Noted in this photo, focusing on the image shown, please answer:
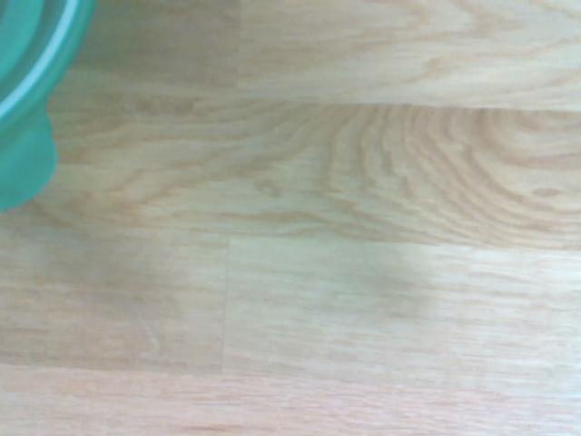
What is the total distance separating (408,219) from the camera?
7.93 inches

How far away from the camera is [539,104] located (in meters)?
0.202

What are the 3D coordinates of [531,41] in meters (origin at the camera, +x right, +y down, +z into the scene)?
(0.088, -0.063, 0.203)

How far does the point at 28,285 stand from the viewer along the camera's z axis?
20.4 cm

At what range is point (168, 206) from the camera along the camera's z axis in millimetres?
204

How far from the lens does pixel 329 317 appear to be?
0.657ft

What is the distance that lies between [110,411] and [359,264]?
4.12 inches

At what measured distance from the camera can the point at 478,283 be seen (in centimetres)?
20.0

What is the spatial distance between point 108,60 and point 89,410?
128 millimetres

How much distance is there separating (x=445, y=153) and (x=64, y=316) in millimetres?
151

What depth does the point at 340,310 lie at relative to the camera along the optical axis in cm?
20.0

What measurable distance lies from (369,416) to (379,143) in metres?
0.099

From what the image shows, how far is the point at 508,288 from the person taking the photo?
0.654 ft

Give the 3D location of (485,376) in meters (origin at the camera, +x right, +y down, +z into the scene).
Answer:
(0.069, 0.058, 0.198)
